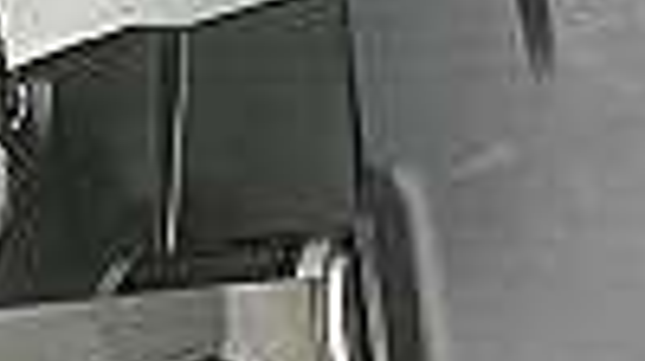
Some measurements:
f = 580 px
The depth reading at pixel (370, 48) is 18.3 in.
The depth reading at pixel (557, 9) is 16.7 in.
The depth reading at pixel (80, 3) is 33.1 in.
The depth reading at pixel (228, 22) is 21.5 in.
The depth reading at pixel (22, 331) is 6.6 in.
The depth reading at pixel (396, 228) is 17.0 in.
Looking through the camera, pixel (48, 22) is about 34.0 in away.
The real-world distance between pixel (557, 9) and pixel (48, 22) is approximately 29.2 in.
